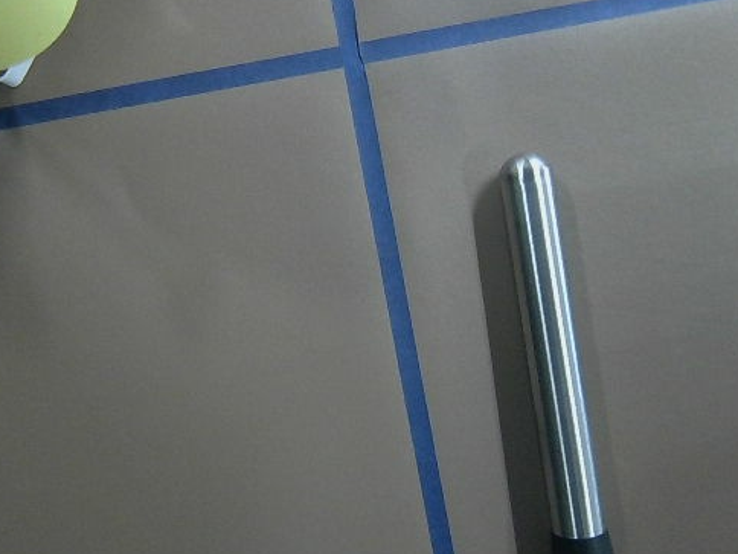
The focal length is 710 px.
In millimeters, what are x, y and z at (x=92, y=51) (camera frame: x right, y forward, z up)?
(-125, 316, 102)

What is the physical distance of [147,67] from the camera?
1.042ft

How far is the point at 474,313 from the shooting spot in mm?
334

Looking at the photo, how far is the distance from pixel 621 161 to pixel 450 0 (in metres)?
0.108

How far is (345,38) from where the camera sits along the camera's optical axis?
32.3 cm

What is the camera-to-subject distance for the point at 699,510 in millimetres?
346

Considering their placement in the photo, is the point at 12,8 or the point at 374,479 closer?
the point at 12,8

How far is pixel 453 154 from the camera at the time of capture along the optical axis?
1.080 feet

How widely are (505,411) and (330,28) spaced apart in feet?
0.640

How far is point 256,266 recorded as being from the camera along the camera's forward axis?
326 millimetres

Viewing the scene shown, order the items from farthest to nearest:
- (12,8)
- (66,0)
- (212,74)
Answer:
(212,74) → (66,0) → (12,8)

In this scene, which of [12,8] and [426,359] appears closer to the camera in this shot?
[12,8]

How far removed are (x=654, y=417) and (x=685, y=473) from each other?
3.2cm

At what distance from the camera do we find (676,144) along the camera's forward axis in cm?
33.5

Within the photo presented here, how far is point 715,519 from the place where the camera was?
0.347 m

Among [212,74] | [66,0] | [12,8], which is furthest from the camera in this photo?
[212,74]

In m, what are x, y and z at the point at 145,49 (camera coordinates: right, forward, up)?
(-0.101, 0.317, 0.103)

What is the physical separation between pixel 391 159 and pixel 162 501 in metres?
0.192

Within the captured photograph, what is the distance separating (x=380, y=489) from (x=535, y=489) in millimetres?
74

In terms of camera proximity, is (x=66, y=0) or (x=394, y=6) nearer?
(x=66, y=0)

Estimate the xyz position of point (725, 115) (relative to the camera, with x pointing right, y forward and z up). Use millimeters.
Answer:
(166, 336, 75)

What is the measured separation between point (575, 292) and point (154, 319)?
0.644 ft

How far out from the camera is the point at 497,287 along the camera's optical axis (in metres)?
0.334
